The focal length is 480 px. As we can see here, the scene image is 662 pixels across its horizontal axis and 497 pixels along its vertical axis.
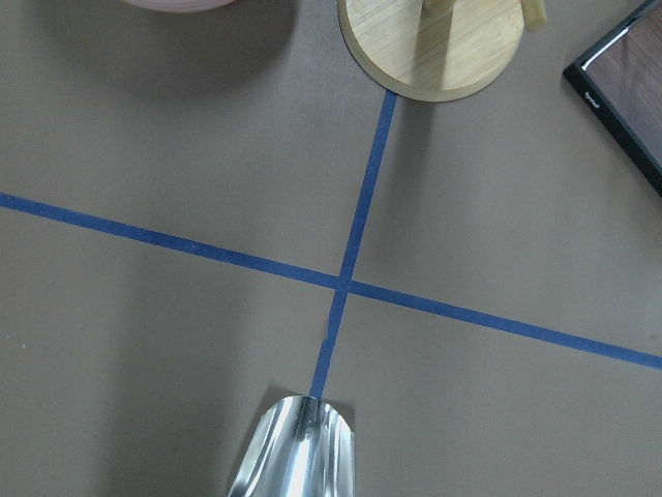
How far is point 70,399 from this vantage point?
0.35 m

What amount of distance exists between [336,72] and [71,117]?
20.5cm

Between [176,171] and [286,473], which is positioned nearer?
[286,473]

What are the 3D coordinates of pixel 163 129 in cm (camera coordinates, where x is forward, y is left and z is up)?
(36.6, 12.9, 8.9)

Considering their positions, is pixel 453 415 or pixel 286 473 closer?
pixel 286 473

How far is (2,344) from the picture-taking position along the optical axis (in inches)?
13.83

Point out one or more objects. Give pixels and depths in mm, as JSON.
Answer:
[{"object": "metal scoop", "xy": [295, 449], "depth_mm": 347}]

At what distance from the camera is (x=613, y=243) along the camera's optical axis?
0.39 m

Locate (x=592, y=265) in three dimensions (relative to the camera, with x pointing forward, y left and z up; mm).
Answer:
(389, -211, -15)

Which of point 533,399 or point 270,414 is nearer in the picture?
point 270,414

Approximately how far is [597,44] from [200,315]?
38.2 cm

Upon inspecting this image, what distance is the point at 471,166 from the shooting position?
38.4 centimetres

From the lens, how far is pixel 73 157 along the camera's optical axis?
36.0 centimetres

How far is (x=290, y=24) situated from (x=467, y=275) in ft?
0.80

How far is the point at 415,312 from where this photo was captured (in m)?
0.38

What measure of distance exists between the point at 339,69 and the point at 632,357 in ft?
1.09

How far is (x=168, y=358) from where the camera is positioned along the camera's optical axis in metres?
0.36

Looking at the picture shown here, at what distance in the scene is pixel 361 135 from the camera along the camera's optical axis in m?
0.38
